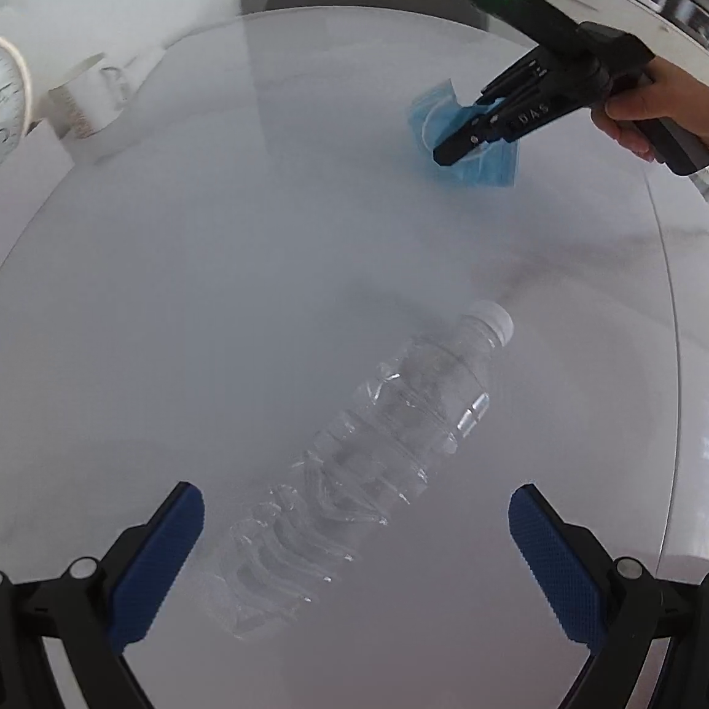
1. Jaw opening for the bottle?
A. 3.5 cm
B. 6.6 cm
C. 12.5 cm
B.
